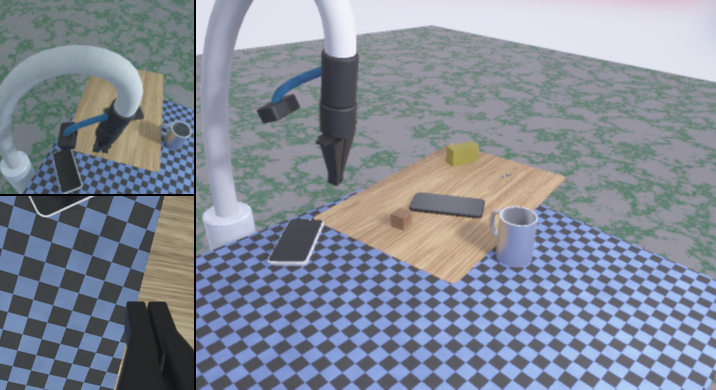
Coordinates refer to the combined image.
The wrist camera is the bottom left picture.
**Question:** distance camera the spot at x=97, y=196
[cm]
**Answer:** 25.0 cm

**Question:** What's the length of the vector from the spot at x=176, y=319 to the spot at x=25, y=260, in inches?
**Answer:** 7.1 in

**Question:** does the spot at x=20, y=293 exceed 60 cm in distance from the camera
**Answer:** Nope

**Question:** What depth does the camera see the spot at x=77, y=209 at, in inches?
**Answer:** 9.9 in

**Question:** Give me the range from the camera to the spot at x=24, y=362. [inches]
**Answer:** 12.2 in

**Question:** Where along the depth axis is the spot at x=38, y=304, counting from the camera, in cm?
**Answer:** 28.5 cm

